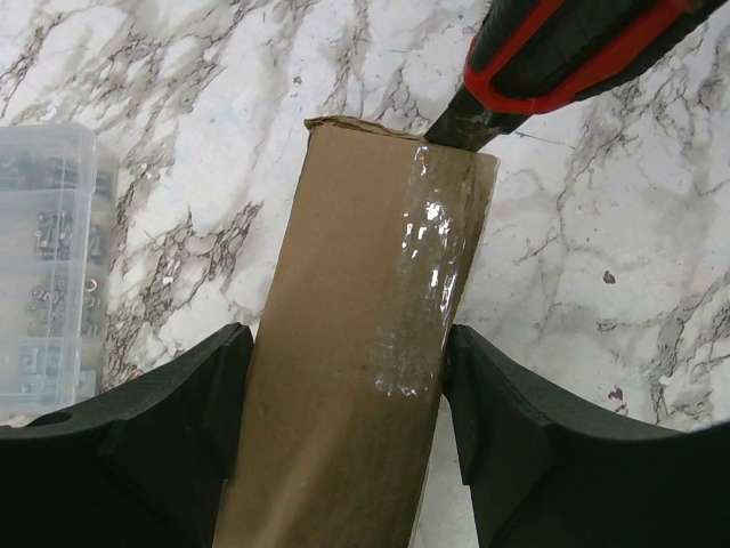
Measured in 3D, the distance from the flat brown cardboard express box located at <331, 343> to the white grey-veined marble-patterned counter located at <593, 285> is 24.4 centimetres.
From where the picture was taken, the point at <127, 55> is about 36.9 centimetres away.
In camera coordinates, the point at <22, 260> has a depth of 31.1 centimetres.
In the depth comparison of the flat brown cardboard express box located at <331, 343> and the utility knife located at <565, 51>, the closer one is the utility knife.
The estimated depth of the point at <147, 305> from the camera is 33.5 centimetres.
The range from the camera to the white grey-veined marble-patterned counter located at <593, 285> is 31.0 centimetres.
